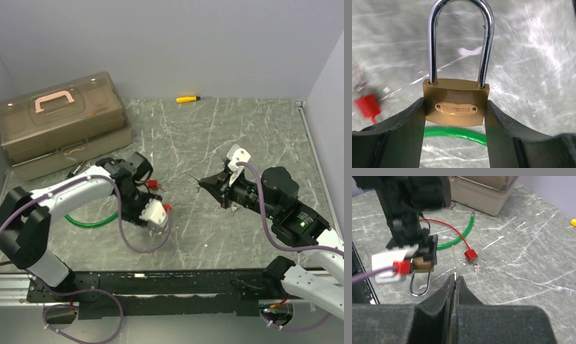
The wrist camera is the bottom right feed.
Checking: how far is the small red padlock seen at (471, 255) from my camera right now?
1) 46 cm 2) 94 cm 3) 194 cm
Answer: 1) 46 cm
Checking: how far is the spot at (523, 265) from my camera right now?
1) 103 cm 2) 47 cm 3) 225 cm
Answer: 2) 47 cm
Checking: how far is the spot at (461, 191) from my camera right now?
1) 101 cm 2) 29 cm 3) 54 cm 4) 190 cm
Answer: 3) 54 cm
Checking: how far is the spot at (492, 186) from my camera right now?
1) 26 cm 2) 87 cm 3) 48 cm
Answer: 3) 48 cm
